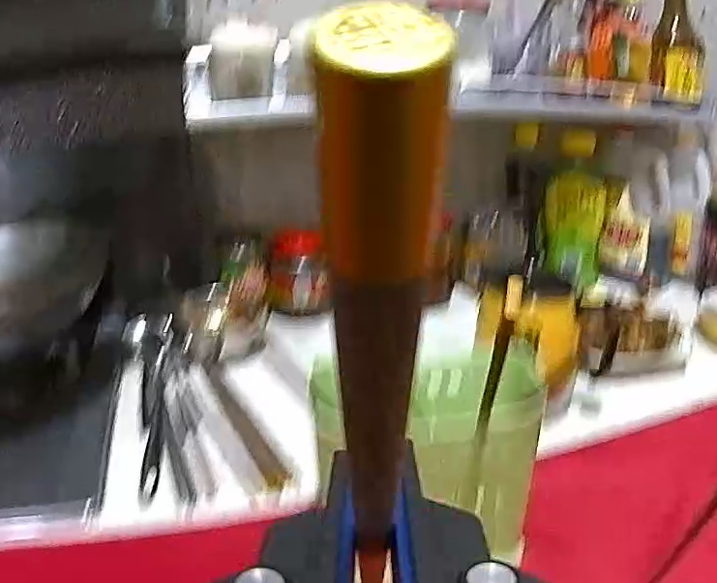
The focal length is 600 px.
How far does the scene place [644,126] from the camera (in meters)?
0.856

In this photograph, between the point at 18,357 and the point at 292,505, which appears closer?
the point at 292,505

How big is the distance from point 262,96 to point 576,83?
1.384ft

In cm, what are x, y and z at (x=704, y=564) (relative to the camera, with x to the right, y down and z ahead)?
(24.9, 19.2, 34.2)

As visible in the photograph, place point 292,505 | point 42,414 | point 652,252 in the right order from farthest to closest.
point 652,252 → point 42,414 → point 292,505

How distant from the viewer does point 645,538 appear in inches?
14.81

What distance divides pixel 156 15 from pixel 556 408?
2.084ft

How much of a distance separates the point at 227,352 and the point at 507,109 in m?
0.446

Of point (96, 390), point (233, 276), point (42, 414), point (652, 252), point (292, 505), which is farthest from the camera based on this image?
point (652, 252)

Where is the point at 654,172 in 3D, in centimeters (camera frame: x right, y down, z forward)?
(46.0, -19.0, 83.9)

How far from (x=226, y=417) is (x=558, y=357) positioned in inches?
12.55

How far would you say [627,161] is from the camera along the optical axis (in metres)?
0.855

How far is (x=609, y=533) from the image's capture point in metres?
0.387

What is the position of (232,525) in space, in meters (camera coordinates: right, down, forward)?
(-0.094, 0.172, 0.412)

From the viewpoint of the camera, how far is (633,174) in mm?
855

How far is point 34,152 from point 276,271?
0.362 m

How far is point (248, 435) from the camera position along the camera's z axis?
0.534m

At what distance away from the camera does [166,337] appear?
68.9cm

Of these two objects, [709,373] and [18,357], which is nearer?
[18,357]

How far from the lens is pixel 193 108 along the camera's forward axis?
60.7cm

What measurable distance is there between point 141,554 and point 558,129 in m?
0.778

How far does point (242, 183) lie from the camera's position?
77.8cm

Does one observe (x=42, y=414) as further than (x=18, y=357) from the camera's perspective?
Yes
